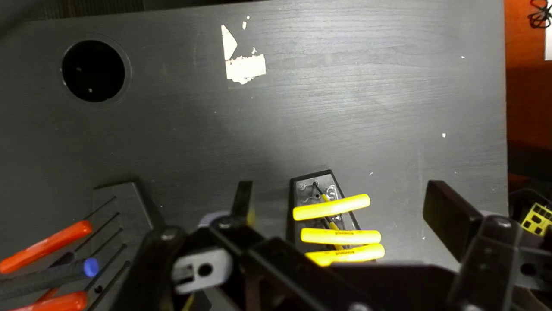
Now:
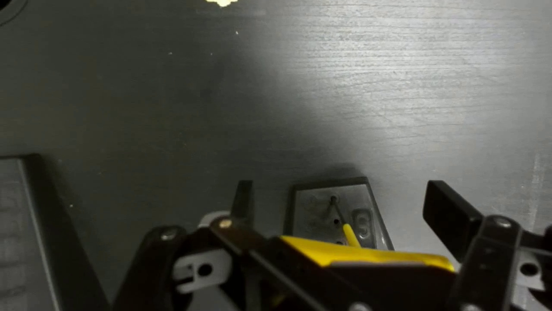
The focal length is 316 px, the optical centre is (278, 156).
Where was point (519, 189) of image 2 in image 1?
[412, 167]
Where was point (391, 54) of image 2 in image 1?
[337, 101]
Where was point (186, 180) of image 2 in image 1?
[229, 183]
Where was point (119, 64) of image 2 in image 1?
[185, 120]
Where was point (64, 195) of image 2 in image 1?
[156, 200]
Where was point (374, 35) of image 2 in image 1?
[327, 92]
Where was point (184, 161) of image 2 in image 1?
[227, 172]
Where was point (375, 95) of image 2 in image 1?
[331, 124]
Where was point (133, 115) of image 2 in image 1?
[195, 148]
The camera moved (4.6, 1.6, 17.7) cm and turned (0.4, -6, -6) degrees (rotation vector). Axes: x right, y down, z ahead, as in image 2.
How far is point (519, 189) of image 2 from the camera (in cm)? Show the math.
Same point in image 1: (412, 167)
Lens distortion: small
With the camera's turn undone = (412, 167) rotated by (-0.4, 6, 6) degrees = (451, 186)
Parallax in x = 451 − 519 = -68 px
Pixels from centre = 451 − 278 = 173 px
Depth = (focal length × move right − pixels from centre × move ahead) ÷ parallax = (316 × 4.6 − 173 × 17.7) ÷ (-68) = (1453.6 − 3062.1) ÷ (-68) = -1608.5 ÷ (-68) = 23.7 cm
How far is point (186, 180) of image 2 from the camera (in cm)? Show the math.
Same point in image 1: (229, 183)
Lens distortion: small
With the camera's turn undone = (229, 183) rotated by (-0.4, 6, 6) degrees = (260, 181)
Parallax in x = 260 − 186 = 74 px
Pixels from centre = 260 − 278 = -18 px
Depth = (focal length × move right − pixels from centre × move ahead) ÷ parallax = (316 × 4.6 − (-18) × 17.7) ÷ 74 = (1453.6 − (-318.6)) ÷ 74 = 1772.2 ÷ 74 = 23.9 cm
